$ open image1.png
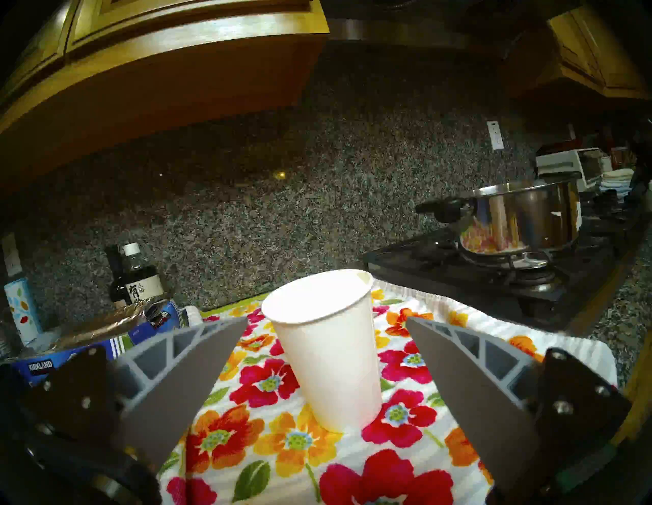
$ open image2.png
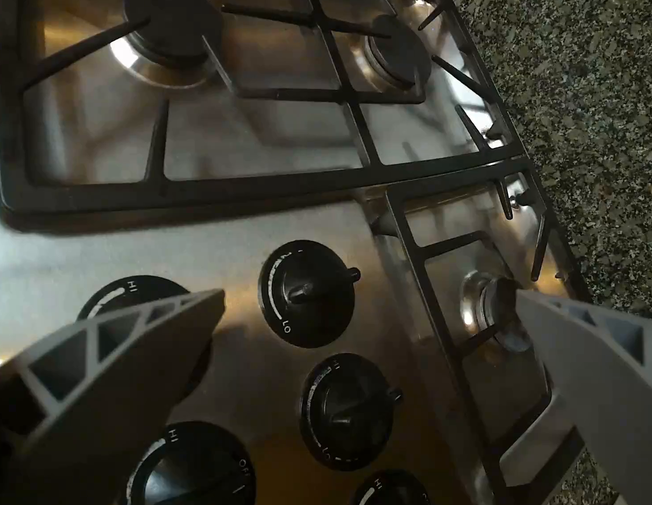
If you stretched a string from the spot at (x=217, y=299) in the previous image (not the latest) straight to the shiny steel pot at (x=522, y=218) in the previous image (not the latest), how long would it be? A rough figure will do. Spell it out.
Six hundred thirty-five millimetres

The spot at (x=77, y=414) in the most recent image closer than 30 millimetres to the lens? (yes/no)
No

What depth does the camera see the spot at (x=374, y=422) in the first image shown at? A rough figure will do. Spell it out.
One hundred seventy-five millimetres

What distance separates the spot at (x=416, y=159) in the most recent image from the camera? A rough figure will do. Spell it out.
Three hundred seventy-six millimetres

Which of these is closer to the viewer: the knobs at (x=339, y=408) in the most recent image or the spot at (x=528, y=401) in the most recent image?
The knobs at (x=339, y=408) in the most recent image

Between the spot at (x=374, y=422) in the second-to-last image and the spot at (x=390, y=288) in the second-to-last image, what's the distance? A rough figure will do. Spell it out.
Two hundred sixty millimetres

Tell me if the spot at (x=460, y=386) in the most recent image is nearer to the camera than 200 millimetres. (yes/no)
No

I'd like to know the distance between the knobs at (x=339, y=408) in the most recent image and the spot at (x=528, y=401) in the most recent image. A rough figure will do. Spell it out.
One hundred ninety-three millimetres

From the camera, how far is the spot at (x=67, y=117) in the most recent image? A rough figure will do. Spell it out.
Two hundred fifty millimetres

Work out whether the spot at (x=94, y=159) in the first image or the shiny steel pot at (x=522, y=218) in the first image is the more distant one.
The spot at (x=94, y=159) in the first image

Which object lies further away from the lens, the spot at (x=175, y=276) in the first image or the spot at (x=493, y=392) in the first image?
The spot at (x=175, y=276) in the first image

